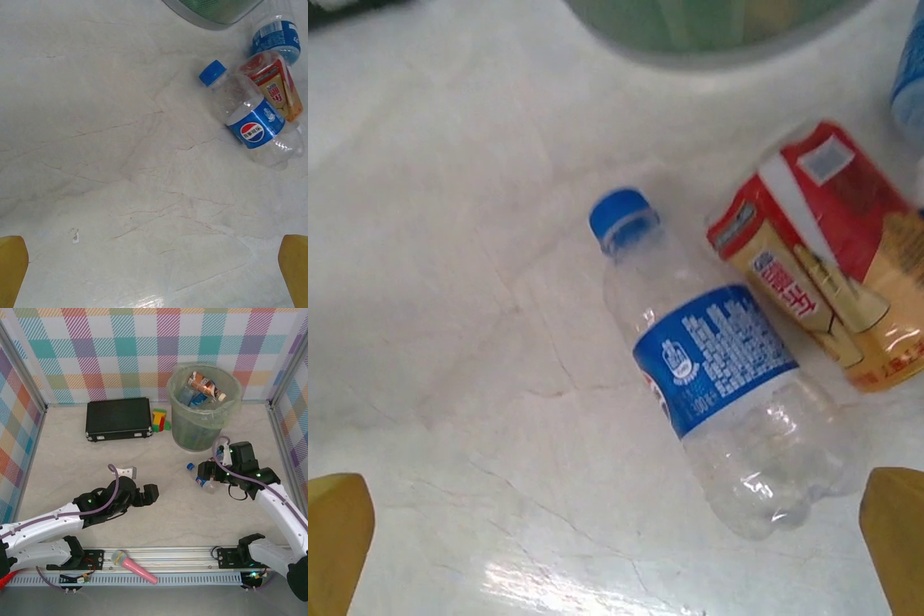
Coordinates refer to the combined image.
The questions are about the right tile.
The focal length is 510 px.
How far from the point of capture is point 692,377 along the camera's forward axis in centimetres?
18.8

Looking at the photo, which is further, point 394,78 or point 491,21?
point 394,78

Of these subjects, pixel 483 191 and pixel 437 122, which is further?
pixel 437 122

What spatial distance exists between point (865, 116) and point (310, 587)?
0.870 feet

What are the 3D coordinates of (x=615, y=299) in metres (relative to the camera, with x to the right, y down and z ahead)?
(0.000, -0.004, 0.234)

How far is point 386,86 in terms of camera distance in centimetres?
35.3

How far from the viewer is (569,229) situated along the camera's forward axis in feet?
0.929

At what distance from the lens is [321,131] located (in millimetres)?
370

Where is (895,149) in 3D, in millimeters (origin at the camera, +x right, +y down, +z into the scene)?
(127, -72, 230)

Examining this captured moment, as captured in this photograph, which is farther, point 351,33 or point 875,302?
point 351,33

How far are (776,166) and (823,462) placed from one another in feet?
0.355

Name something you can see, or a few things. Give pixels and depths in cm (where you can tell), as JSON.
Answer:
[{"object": "clear blue-capped bottle", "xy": [716, 385]}, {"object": "drink can", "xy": [845, 289], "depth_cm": 17.4}]

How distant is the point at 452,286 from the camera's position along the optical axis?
0.306 metres

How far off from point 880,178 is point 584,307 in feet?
0.498

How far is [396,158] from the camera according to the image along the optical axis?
0.338 metres

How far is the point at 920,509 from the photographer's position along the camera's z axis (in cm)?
7.8

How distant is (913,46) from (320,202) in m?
0.368

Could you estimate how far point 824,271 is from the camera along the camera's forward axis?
17.6cm
